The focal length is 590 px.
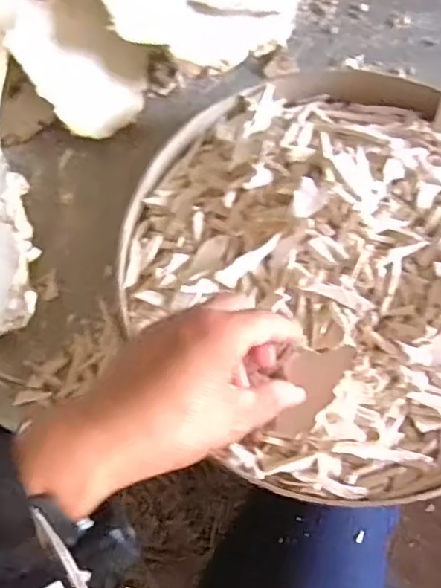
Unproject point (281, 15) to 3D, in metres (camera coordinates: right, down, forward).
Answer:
(0.050, -0.222, 0.507)

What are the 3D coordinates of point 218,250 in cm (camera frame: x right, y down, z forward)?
(-0.1, -2.8, 40.0)

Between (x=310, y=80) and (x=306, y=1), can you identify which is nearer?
(x=310, y=80)

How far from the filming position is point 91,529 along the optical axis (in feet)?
0.913

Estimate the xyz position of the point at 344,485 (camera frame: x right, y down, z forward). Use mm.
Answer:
(78, 120, 353)

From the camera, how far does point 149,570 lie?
0.649 metres

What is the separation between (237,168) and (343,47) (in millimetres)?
170

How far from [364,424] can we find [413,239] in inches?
4.95

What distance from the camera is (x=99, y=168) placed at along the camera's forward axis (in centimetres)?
46.9

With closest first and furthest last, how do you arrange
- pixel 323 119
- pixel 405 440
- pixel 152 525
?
pixel 405 440
pixel 323 119
pixel 152 525

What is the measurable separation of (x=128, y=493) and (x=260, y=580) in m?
0.311

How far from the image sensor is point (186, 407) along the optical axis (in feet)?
0.874

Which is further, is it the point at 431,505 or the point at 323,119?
the point at 431,505

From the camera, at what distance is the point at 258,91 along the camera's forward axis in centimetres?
44.3

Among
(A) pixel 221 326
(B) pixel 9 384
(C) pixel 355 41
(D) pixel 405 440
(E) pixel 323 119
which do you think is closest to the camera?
(A) pixel 221 326

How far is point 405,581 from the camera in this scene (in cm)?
82.4

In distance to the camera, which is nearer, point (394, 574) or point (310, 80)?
point (310, 80)

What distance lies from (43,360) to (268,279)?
0.163 m

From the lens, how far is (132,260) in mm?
403

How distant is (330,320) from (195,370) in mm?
135

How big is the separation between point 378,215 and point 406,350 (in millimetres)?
92

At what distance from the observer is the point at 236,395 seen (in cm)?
28.7

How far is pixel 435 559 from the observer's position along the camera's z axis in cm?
83.8
